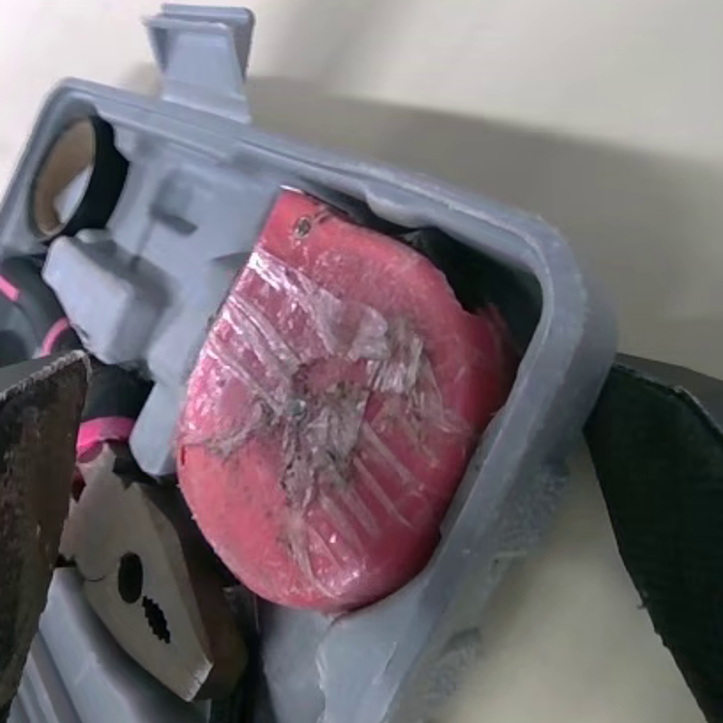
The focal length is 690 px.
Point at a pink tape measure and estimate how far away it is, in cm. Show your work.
Position in the image: (338, 400)
Edges: (247, 584), (417, 251)
Span in pixels = sqrt((417 - 247)^2 + (584 - 251)^2) = 374 px
True span ≈ 5.5 cm
Depth = focal length * true span / span in pixels = 690 * 5.5 / 374 = 10.1 cm
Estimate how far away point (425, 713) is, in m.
0.092
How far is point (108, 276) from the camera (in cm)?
17.1
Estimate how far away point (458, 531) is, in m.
0.082
